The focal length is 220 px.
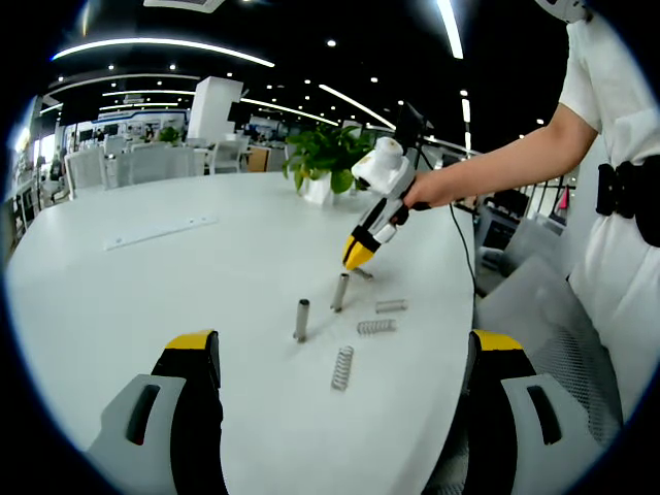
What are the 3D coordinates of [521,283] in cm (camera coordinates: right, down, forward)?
(31.4, 7.0, 27.7)

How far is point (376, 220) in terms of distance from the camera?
0.324 meters

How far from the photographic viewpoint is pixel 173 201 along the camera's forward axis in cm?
53.1

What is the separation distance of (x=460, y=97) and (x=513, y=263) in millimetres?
3776

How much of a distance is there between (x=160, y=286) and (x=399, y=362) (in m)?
0.344

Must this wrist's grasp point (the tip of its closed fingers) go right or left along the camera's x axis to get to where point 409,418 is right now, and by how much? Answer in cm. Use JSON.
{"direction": "right", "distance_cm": 6.7}

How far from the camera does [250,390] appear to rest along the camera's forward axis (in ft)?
0.522

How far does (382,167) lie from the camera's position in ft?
0.940

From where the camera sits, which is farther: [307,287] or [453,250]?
[453,250]

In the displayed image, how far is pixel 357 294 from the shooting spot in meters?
0.343

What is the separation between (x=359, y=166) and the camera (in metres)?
0.303

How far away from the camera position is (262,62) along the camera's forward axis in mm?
3015

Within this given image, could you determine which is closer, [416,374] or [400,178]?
[416,374]

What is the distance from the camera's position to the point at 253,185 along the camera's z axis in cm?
87.8

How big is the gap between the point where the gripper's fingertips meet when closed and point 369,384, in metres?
0.125

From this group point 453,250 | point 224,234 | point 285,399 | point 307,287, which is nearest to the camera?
point 285,399

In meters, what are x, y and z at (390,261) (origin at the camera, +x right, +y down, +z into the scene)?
(0.113, 0.042, 0.478)

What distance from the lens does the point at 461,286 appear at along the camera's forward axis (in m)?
0.435

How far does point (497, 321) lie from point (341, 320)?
0.865ft

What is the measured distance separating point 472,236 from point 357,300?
0.834 meters

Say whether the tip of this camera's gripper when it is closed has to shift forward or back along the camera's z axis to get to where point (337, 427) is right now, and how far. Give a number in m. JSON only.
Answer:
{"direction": "forward", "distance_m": 0.028}

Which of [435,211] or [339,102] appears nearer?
[435,211]

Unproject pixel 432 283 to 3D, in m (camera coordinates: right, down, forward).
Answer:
(0.195, 0.085, 0.426)

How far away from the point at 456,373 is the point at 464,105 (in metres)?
5.126

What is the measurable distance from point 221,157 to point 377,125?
14.474 ft

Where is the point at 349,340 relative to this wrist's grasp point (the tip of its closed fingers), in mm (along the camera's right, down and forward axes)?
(8, 62, 134)

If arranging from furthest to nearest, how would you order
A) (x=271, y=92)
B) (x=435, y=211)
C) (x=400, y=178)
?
(x=271, y=92), (x=435, y=211), (x=400, y=178)
